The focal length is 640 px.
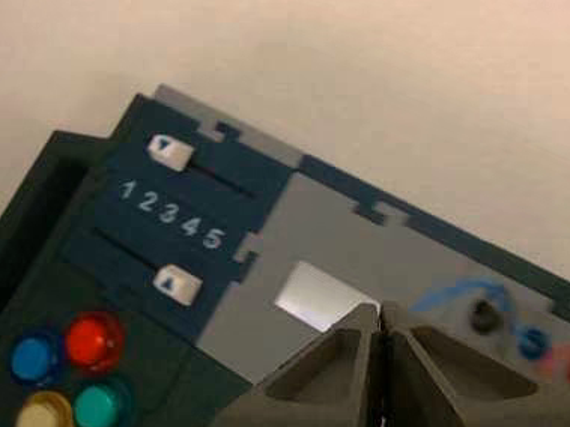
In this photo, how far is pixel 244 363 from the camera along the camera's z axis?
303mm

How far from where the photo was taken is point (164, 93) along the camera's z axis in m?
0.361

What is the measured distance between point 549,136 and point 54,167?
0.939 feet

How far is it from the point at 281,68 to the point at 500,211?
178 millimetres

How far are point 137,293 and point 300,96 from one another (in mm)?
176

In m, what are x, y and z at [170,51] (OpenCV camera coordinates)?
(-0.082, -0.118, 0.477)

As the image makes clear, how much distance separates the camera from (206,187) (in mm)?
335

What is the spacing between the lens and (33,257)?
38.8cm

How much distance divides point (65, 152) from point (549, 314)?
27.1cm

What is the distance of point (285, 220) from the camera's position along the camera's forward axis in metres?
0.315

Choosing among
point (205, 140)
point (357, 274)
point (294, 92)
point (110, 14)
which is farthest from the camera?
point (110, 14)

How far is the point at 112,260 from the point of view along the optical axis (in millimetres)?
343

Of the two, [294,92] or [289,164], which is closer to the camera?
[289,164]

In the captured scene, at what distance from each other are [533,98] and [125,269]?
0.255 m

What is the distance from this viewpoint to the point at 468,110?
38.7cm

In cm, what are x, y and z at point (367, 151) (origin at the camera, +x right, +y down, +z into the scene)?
(5.3, -3.9, 40.3)

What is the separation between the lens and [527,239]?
35.5 cm

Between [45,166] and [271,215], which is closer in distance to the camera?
[271,215]

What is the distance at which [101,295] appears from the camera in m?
0.340

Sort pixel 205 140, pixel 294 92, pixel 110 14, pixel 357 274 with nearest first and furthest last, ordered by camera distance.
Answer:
pixel 357 274
pixel 205 140
pixel 294 92
pixel 110 14

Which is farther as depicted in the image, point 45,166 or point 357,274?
point 45,166

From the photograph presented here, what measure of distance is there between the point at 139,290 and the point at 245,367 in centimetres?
7.1

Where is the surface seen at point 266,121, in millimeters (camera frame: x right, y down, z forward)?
(-11, -62, 434)
